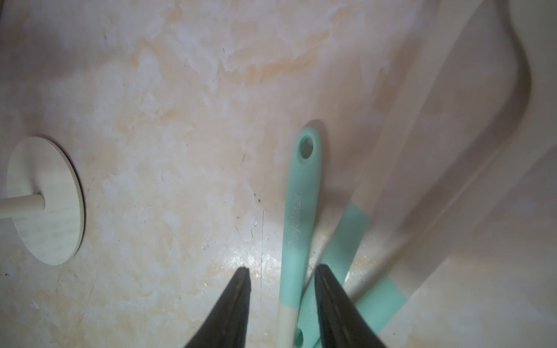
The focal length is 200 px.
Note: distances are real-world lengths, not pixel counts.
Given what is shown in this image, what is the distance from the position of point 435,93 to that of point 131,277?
0.942 ft

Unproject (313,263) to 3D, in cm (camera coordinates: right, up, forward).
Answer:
(2.3, -6.0, 13.7)

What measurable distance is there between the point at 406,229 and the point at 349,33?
0.379 ft

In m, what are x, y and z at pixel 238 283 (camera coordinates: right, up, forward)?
(-0.017, -0.043, 0.080)

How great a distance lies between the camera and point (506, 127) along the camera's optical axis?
9.7 centimetres

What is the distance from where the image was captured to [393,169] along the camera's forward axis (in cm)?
11.4

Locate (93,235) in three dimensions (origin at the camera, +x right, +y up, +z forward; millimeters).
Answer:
(-201, -65, 209)

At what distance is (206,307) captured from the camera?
172 mm

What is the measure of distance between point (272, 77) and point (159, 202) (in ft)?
0.468

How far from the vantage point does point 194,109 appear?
0.514ft

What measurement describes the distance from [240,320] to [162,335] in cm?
17.7

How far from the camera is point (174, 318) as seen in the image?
0.184 m

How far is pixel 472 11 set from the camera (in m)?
0.093

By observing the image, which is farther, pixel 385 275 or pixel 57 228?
pixel 57 228

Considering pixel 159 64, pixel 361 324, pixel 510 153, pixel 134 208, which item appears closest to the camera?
pixel 361 324

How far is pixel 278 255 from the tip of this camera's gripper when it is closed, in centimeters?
5.1

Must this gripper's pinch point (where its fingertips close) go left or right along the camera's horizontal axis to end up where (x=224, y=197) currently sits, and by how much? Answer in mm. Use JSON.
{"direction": "left", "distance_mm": 45}

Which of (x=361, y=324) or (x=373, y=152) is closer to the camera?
(x=361, y=324)

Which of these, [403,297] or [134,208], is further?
[134,208]

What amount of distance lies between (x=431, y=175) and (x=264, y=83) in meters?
0.117

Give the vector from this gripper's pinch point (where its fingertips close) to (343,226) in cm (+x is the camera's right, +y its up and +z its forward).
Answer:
(3.8, 1.9, 2.5)

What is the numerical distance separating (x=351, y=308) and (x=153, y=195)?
0.181 metres

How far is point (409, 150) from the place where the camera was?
0.111 meters

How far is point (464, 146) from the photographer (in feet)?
0.341

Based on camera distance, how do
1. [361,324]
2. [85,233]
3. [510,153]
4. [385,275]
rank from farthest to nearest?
[85,233], [385,275], [510,153], [361,324]

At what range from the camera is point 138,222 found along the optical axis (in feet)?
0.615

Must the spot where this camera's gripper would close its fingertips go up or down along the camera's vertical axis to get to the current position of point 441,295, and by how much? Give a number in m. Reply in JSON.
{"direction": "down", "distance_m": 0.018}
